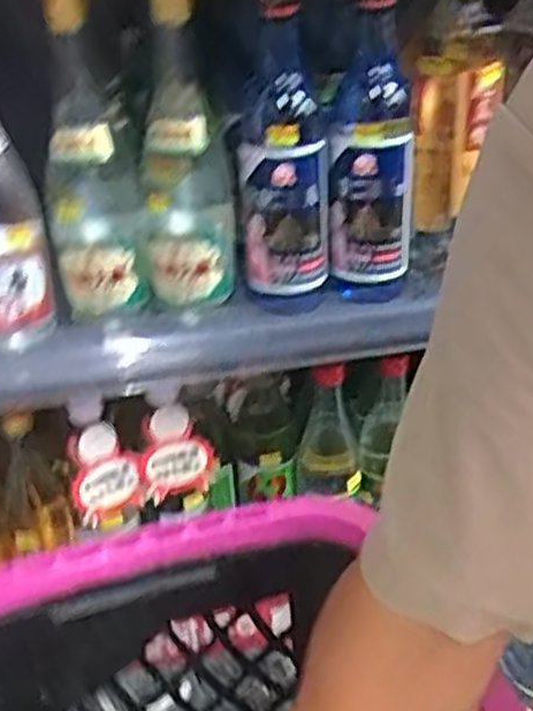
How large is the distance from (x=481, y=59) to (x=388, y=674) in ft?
1.444

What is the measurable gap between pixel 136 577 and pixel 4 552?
0.740 ft

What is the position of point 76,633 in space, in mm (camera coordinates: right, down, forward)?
(-143, 209, 624)

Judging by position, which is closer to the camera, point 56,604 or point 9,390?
point 56,604

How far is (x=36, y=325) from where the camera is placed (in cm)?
66.0

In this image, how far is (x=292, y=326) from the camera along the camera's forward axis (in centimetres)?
70.0

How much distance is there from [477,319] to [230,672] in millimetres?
477

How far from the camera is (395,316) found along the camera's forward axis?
0.720 meters

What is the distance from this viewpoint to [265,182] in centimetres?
64.4

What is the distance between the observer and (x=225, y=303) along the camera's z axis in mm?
683

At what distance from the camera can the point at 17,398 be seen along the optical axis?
2.217 ft

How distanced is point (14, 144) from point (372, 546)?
1.342 ft

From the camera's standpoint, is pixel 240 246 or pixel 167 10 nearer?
pixel 167 10

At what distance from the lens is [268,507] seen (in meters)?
0.629

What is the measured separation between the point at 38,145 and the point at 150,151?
0.279 ft

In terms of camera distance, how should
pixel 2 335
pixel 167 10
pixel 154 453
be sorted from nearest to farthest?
pixel 167 10
pixel 2 335
pixel 154 453

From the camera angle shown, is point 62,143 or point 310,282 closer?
point 62,143

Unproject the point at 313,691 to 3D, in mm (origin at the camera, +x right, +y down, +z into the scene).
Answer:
(22, 158, 389)

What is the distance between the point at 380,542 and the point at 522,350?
12.2 cm

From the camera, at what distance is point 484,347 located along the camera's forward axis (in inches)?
11.25

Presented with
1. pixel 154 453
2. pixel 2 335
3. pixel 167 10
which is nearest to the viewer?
pixel 167 10

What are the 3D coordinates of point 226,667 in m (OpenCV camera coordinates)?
(-0.033, 0.252, 0.669)

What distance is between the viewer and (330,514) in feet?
2.074
